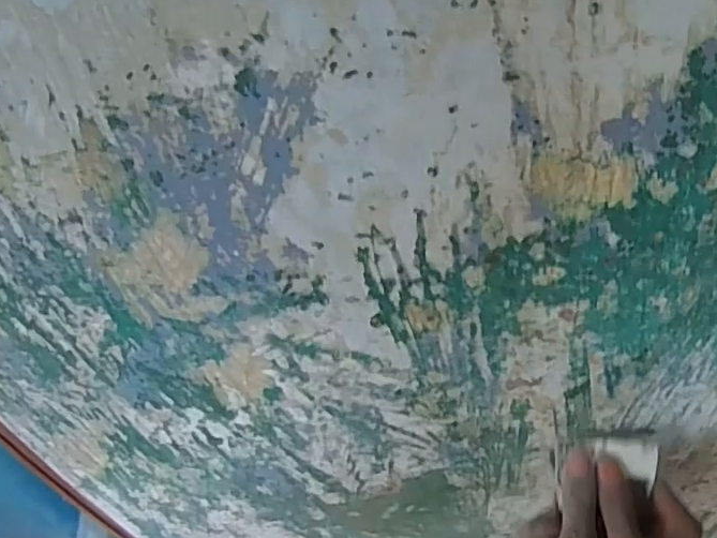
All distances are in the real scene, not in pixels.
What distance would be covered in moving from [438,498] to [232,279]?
22.4 centimetres

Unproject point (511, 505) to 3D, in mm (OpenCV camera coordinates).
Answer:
(102, 162, 421)

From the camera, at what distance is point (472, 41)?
0.202 m

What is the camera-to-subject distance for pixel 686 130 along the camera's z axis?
0.720ft

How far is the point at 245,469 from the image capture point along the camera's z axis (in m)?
0.379

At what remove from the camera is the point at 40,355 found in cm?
30.0

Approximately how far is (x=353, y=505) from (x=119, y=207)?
0.260 m

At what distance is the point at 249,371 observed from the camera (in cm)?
31.5

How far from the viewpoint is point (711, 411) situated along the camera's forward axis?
349 mm

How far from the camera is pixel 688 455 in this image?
1.261 ft

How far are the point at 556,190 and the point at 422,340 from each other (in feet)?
0.321

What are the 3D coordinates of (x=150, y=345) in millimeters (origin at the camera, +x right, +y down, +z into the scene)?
(-99, 32, 298)

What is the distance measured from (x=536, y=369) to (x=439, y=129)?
0.148 m

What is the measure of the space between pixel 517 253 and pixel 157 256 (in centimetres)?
14.8

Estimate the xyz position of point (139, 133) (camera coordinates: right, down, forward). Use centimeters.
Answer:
(-7.9, -4.9, 22.3)

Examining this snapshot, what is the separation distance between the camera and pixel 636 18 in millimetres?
192

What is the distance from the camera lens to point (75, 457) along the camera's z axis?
36.6 centimetres

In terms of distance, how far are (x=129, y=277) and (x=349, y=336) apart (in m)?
0.103
